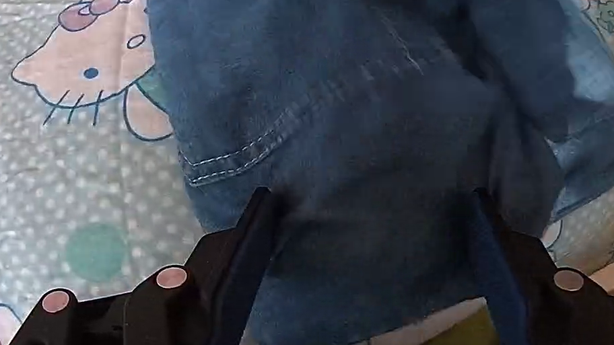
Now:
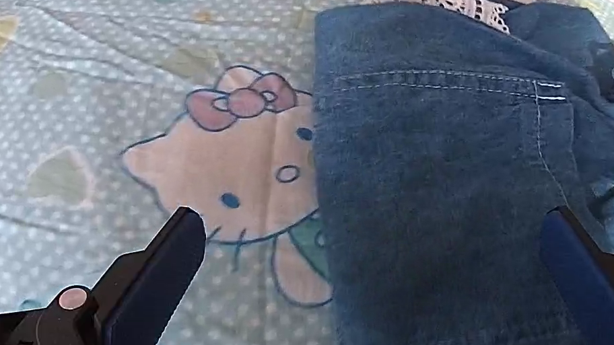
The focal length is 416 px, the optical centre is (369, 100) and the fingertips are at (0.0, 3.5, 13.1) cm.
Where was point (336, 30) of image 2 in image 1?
out of view
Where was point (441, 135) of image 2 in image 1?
out of view
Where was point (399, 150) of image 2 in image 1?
out of view
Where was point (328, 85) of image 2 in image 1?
out of view
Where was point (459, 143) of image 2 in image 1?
out of view
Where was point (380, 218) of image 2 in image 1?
[197, 40]
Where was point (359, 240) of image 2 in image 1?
[182, 63]
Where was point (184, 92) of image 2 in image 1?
[58, 12]
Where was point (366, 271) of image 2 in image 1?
[190, 88]
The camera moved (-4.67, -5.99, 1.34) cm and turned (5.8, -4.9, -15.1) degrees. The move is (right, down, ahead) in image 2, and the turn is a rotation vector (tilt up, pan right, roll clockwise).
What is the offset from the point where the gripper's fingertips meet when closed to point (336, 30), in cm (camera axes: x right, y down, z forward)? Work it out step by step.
In image 1: out of view, so can't triangulate
Depth ≈ 16.6 cm
Right of the camera = (x − centre x) × depth / focal length = (336 − 369) × 16.6 / 416 = -1.3 cm
Down from the camera = (y − centre y) × depth / focal length = (30 − 100) × 16.6 / 416 = -2.8 cm
Offset = (right, down, depth) − fingertips = (-1.3, -2.8, 16.6) − (0.0, 3.5, 13.1) = (-1.3, -6.3, 3.5) cm
Between the fingers? no
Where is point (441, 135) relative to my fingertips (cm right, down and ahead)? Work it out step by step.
In image 1: out of view, so can't triangulate
Depth ≈ 13.7 cm
Right of the camera = (x − centre x) × depth / focal length = (441 − 369) × 13.7 / 416 = 2.4 cm
Down from the camera = (y − centre y) × depth / focal length = (135 − 100) × 13.7 / 416 = 1.2 cm
Offset = (right, down, depth) − fingertips = (2.4, 1.2, 13.7) − (0.0, 3.5, 13.1) = (2.4, -2.3, 0.6) cm
Between the fingers? no
